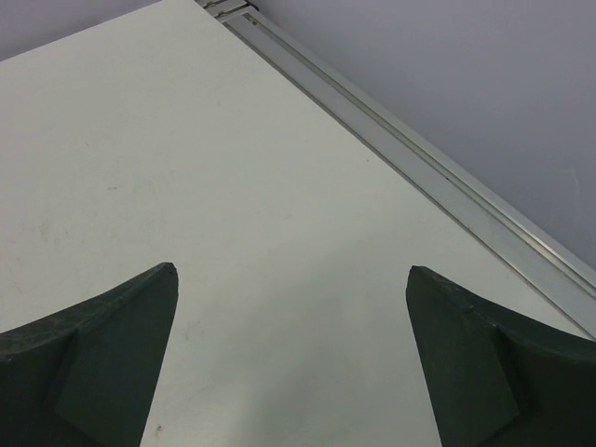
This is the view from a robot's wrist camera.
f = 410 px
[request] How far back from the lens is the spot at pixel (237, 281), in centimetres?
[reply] I'd say 26.4 cm.
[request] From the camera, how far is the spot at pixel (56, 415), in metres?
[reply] It's 0.074 m away.
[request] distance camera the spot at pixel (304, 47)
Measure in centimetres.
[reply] Looks like 44.7 cm.
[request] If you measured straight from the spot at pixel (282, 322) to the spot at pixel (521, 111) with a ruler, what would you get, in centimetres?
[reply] Straight line: 21.6 cm.
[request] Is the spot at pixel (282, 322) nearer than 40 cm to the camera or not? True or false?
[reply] True.
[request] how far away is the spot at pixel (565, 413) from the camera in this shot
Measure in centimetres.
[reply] 6.1 cm or so.
